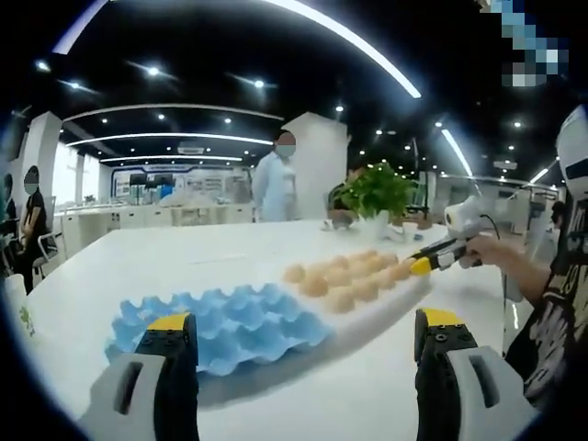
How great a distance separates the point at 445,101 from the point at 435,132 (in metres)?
1.124

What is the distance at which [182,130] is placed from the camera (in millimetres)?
3797

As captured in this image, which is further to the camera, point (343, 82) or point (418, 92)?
point (343, 82)

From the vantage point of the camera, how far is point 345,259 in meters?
0.355

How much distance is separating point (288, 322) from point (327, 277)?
11.7cm

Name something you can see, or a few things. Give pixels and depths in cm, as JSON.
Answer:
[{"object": "white tray", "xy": [390, 305], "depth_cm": 23.3}, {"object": "potted green plant", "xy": [377, 190], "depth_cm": 76.1}, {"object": "blue egg tray", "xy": [225, 322], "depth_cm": 16.8}, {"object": "white coat", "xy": [274, 184], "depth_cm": 178.5}, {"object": "white table", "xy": [165, 262], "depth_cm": 40.2}, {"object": "end egg", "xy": [401, 270], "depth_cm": 30.4}]

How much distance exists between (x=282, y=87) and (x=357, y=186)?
314.4cm

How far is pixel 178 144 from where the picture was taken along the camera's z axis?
4.794 metres

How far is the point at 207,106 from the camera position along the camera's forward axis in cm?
308.1

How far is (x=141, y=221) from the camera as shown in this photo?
1892mm

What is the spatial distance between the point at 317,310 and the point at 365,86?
3648 mm

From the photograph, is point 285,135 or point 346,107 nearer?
point 285,135

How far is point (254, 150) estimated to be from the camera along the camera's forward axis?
213.74 inches

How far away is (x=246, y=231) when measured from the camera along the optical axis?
912mm

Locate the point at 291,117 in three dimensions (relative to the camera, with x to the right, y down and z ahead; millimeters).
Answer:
(-232, -2414, 3886)

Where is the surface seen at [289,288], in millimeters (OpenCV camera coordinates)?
(-18, 92, 273)

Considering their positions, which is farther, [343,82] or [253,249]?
[343,82]

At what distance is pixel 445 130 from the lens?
9.883 feet
